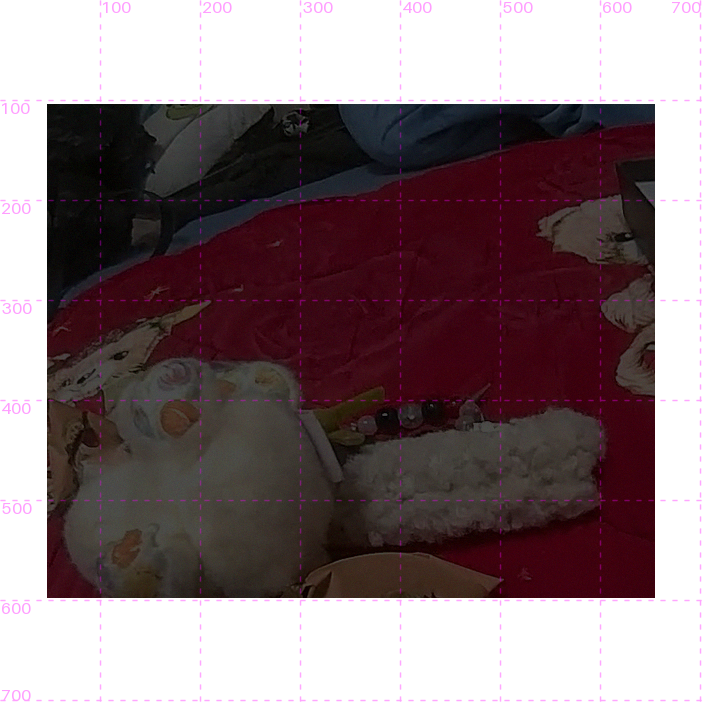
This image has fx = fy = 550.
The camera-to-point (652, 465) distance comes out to 145 millimeters.
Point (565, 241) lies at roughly 322 millimeters from the camera.
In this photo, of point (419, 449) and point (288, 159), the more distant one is point (288, 159).
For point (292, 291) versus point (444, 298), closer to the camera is point (444, 298).
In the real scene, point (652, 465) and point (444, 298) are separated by 174 millimeters, point to point.
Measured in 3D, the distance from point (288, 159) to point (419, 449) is 824 millimeters.
